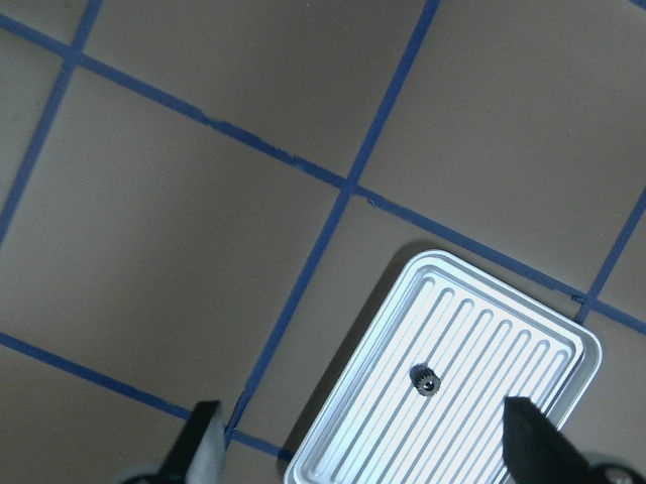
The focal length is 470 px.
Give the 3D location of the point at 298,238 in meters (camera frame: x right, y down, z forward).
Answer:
(-0.022, -0.003, 0.394)

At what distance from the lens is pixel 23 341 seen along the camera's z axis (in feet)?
1.296

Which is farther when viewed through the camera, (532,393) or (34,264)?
(532,393)

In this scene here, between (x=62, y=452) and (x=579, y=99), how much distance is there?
53.7 centimetres

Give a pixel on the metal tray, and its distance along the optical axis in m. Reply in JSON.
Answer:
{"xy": [486, 334], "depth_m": 0.411}

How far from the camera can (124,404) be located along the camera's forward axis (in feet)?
1.334

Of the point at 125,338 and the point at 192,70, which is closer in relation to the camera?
the point at 192,70

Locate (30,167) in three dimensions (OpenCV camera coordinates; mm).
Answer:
(-236, -60, 376)

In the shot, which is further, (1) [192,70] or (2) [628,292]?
(2) [628,292]

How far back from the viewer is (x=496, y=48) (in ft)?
1.249

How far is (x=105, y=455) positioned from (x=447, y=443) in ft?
0.997

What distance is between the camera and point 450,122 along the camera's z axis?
0.387 metres

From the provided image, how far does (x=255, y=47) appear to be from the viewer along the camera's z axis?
37.1cm

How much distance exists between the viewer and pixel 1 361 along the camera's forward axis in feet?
1.301

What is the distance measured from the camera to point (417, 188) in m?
0.393

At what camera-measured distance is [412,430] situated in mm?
419

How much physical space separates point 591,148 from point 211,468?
395 mm

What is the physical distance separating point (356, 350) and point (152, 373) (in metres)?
0.176
